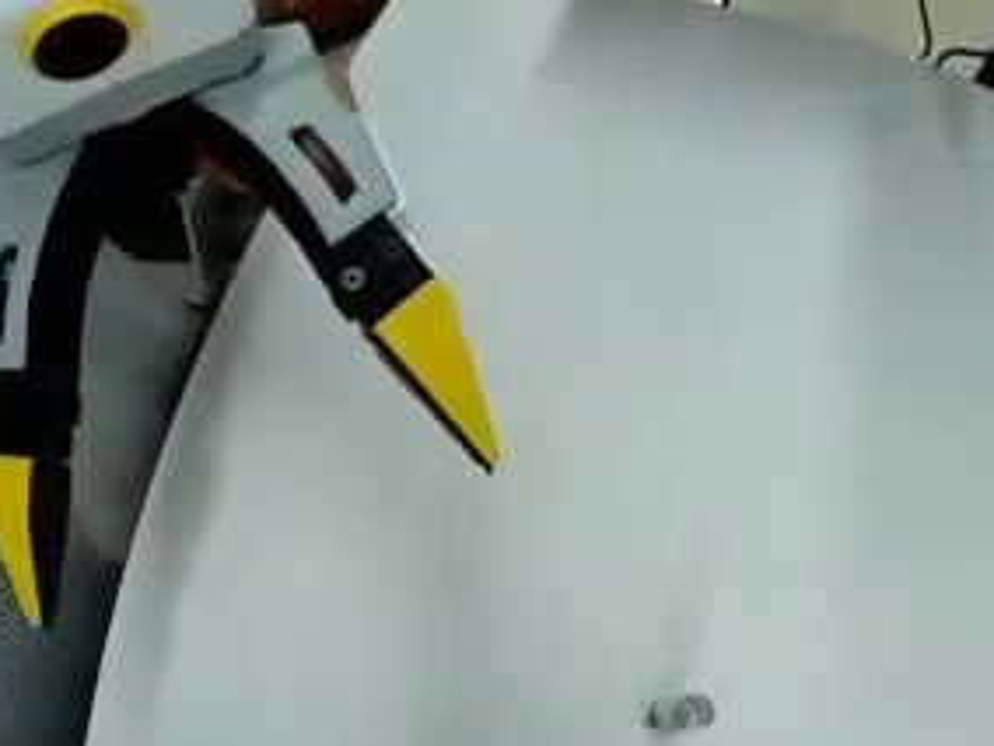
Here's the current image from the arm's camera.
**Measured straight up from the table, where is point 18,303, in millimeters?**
~136 mm

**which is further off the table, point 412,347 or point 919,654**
point 412,347

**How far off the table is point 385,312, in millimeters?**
~116 mm

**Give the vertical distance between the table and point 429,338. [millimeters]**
~111 mm

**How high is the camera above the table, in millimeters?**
~270 mm

